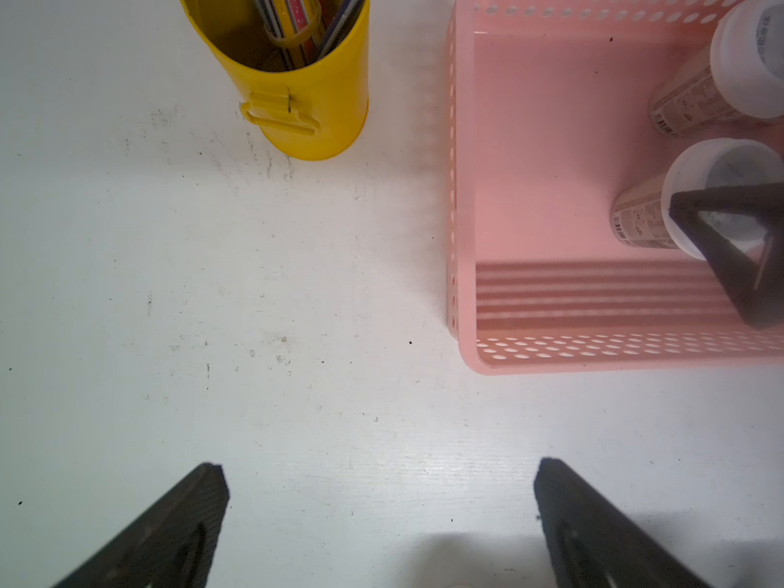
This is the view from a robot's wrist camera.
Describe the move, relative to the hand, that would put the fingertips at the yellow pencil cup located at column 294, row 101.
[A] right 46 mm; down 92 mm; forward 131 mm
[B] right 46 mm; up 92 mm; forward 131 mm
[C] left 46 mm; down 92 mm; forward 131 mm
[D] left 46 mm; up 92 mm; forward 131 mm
[D] left 46 mm; up 92 mm; forward 131 mm

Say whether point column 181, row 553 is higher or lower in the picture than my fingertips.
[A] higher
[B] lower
[B] lower

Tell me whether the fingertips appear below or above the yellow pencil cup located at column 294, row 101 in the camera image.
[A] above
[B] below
[B] below

